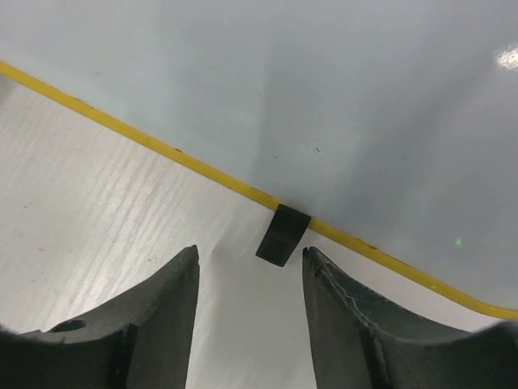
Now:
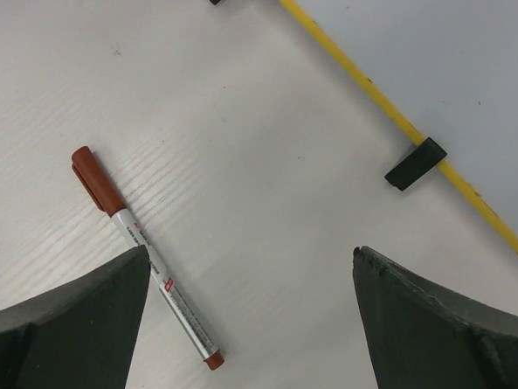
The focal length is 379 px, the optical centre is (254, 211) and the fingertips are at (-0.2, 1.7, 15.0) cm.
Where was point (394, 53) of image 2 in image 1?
[183, 114]
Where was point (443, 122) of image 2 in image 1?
[288, 179]
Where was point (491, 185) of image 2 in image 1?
[383, 237]
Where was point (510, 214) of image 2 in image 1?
[422, 263]
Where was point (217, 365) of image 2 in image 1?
out of view
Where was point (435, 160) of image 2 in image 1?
[303, 225]
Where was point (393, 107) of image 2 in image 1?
[224, 175]
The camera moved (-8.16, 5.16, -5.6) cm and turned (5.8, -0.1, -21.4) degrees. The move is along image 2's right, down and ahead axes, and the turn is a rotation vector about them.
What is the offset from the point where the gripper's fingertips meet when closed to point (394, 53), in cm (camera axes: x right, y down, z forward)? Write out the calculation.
In image 1: (183, 114)
Lens distortion: small
With the camera's turn undone = (183, 114) rotated by (-5.8, 0.1, 21.4) degrees = (218, 135)
Parallax in x = 218 - 394 = -176 px
Pixels from centre = 218 - 254 = -36 px
Depth = (focal length * move right - pixels from centre * move ahead) / parallax = (379 * (-8.16) - (-36) * (-5.6)) / (-176) = (-3092.64 - 201.6) / (-176) = -3294.24 / (-176) = 18.7 cm
Right of the camera = (x - centre x) * depth / focal length = (394 - 254) * 18.7 / 379 = 6.9 cm
Down from the camera = (y - centre y) * depth / focal length = (53 - 211) * 18.7 / 379 = -7.8 cm
Offset = (right, down, depth) - fingertips = (6.9, -7.8, 18.7) - (-0.2, 1.7, 15.0) = (7.1, -9.5, 3.7) cm
Would the fingertips close on that exact spot? no
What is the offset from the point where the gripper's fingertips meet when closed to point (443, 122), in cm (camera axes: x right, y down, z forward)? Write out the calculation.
In image 1: (288, 179)
Lens distortion: small
With the camera's turn undone = (288, 179) rotated by (-5.8, 0.1, 21.4) degrees = (291, 231)
Parallax in x = 291 - 443 = -152 px
Pixels from centre = 291 - 254 = 37 px
Depth = (focal length * move right - pixels from centre * move ahead) / parallax = (379 * (-8.16) - 37 * (-5.6)) / (-152) = (-3092.64 - (-207.2)) / (-152) = -2885.44 / (-152) = 19.0 cm
Right of the camera = (x - centre x) * depth / focal length = (443 - 254) * 19.0 / 379 = 9.5 cm
Down from the camera = (y - centre y) * depth / focal length = (122 - 211) * 19.0 / 379 = -4.5 cm
Offset = (right, down, depth) - fingertips = (9.5, -4.5, 19.0) - (-0.2, 1.7, 15.0) = (9.7, -6.2, 4.0) cm
Would the fingertips close on that exact spot? no
